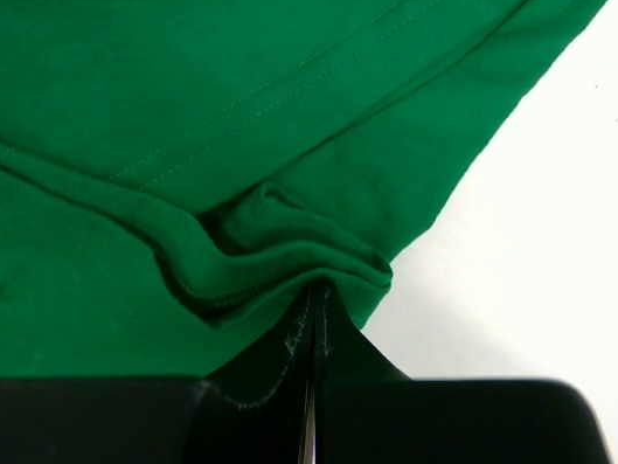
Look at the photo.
[request] Work out which of the green t-shirt at (x=194, y=90) and pixel (x=574, y=263) is closer to the camera.
[reply] the green t-shirt at (x=194, y=90)
[request] Tell me the distance from the viewpoint to pixel (x=452, y=181).
[reply] roughly 158 millimeters
[request] Can you tell how far pixel (x=112, y=62) is from the camera?
[reply] roughly 127 millimeters
